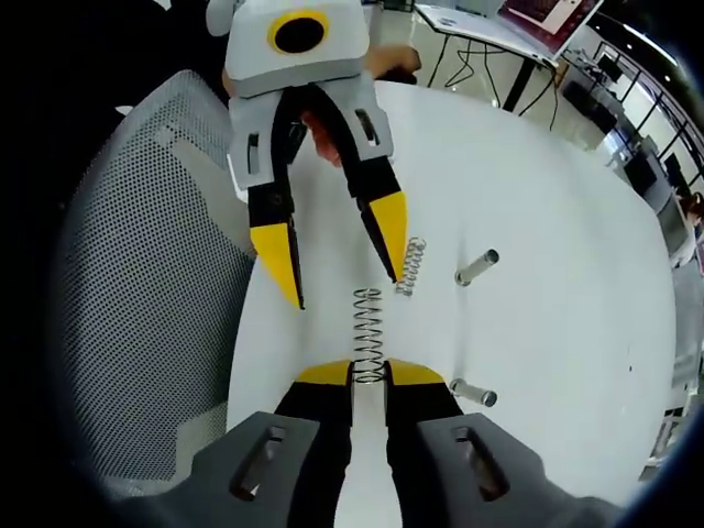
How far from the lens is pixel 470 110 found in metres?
0.32

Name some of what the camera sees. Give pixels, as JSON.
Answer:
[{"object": "small steel spring", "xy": [370, 323]}]

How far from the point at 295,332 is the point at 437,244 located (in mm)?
154

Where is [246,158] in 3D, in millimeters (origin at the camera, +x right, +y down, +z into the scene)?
(-61, -54, 106)

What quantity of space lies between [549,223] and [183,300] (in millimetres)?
424

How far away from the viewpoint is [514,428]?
0.15m

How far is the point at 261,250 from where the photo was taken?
0.11m

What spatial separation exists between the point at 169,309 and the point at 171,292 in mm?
16

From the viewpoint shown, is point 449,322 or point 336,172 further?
point 336,172

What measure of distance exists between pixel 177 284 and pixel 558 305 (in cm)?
39.2

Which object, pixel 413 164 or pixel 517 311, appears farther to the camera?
pixel 413 164

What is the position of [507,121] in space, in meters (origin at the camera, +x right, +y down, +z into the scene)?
(0.274, -0.260, 0.315)

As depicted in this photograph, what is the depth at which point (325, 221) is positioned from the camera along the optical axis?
0.742 ft

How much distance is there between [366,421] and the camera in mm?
159

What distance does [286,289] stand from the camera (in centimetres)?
11.8

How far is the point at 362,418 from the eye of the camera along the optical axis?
160 millimetres

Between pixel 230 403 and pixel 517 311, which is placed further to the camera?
pixel 517 311

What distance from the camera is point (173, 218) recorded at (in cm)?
14.9
